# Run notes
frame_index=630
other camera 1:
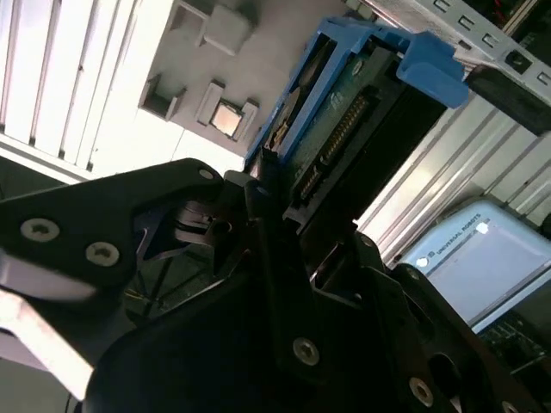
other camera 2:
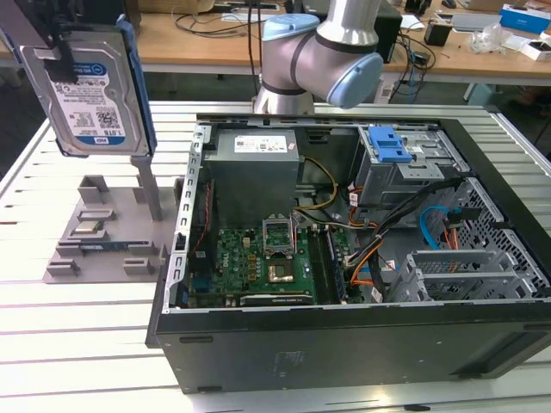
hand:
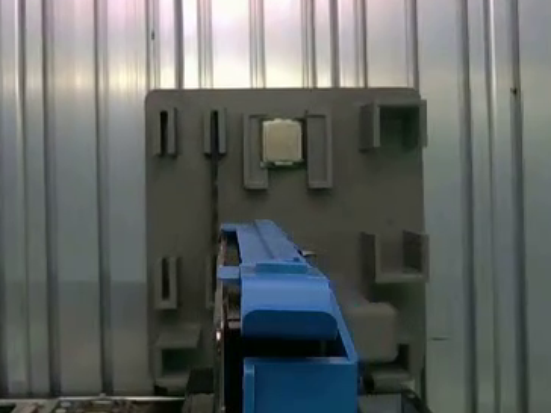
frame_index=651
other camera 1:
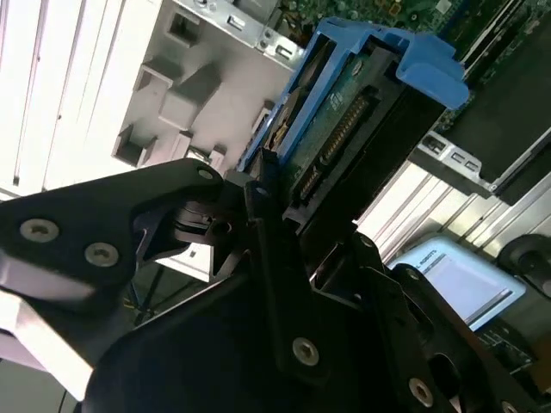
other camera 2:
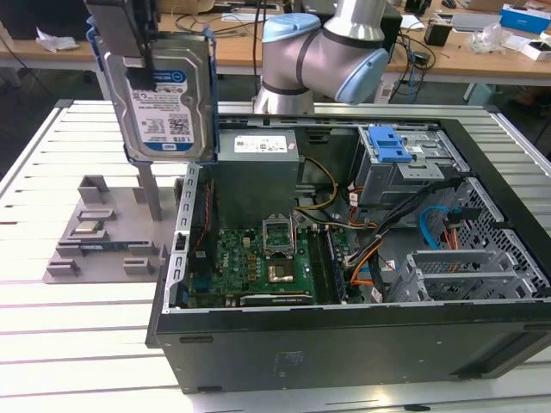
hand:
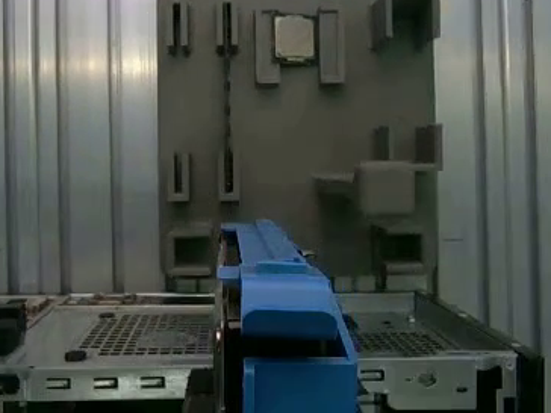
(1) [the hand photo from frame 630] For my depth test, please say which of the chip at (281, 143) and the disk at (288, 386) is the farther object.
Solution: the chip
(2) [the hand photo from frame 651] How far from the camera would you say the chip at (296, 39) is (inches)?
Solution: 17 inches
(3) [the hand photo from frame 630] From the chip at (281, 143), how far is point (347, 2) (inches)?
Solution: 5 inches
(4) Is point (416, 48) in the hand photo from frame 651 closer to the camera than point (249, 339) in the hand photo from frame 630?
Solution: no
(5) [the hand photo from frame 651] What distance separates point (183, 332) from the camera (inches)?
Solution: 14 inches
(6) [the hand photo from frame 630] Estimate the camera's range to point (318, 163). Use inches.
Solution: 18 inches
